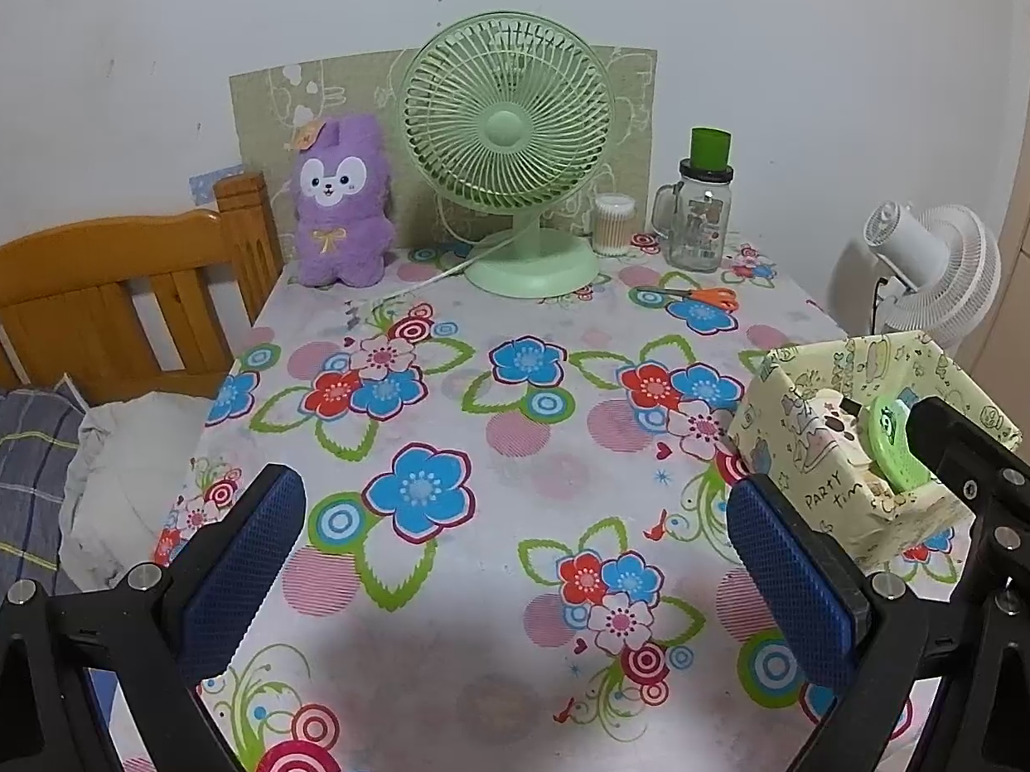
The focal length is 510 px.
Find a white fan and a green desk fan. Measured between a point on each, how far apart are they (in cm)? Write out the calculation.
White fan: at (942, 255), depth: about 64.2 cm
Green desk fan: at (505, 102), depth: about 43.6 cm
Gap across the image: about 75.2 cm
Depth gap = 64.2 - 43.6 = 20.6 cm
Total distance = sqrt(gap across the image^2 + depth gap^2) = sqrt(75.2^2 + 20.6^2) = 78.0 cm
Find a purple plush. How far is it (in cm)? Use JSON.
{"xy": [339, 180], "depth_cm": 58.3}
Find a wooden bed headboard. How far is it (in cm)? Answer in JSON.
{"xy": [76, 318], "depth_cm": 64.5}
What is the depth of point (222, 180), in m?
0.59
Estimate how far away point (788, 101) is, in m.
0.68
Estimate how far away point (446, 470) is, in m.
0.38
